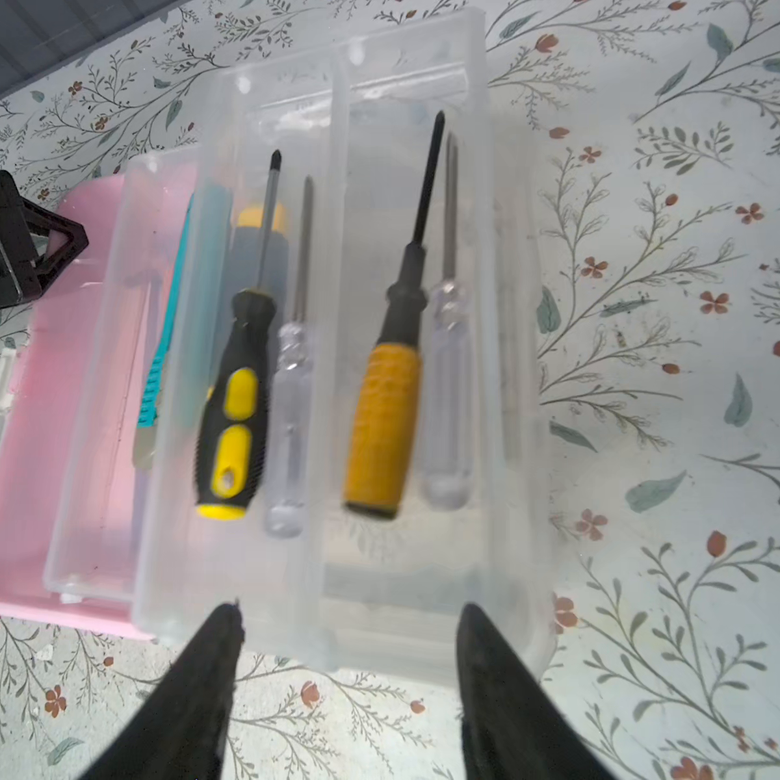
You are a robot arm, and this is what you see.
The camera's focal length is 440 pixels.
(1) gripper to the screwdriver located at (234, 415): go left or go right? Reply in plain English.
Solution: To bring the tool in line with the screwdriver located at (234, 415), nudge it left.
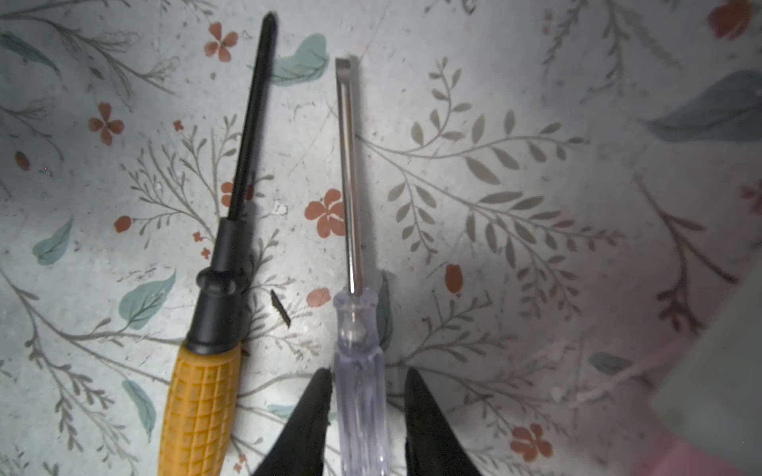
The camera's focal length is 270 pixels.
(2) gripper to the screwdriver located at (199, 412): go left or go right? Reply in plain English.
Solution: To bring the tool in line with the screwdriver located at (199, 412), nudge it left.
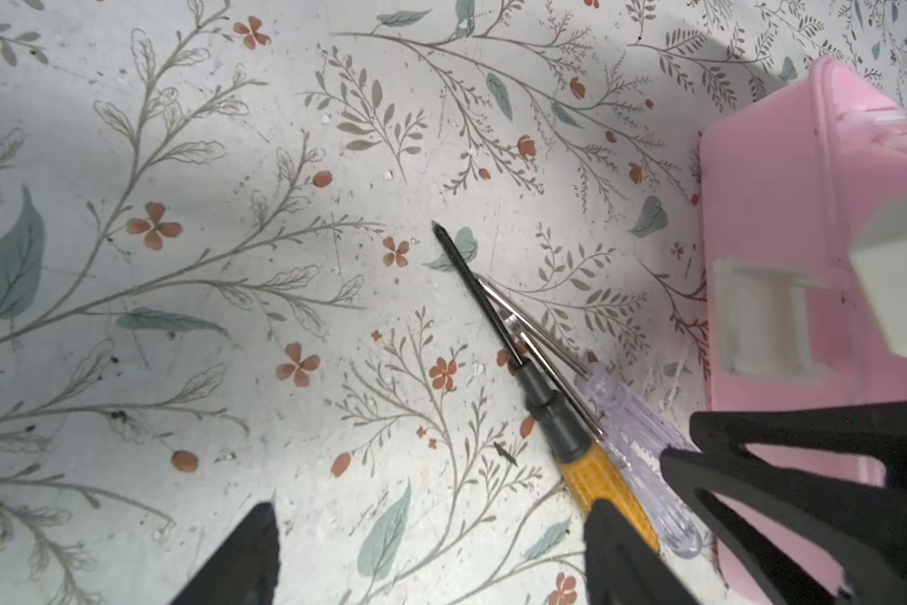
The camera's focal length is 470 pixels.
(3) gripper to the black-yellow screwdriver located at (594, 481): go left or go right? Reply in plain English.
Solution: To bring the tool in line with the black-yellow screwdriver located at (594, 481), nudge it right.
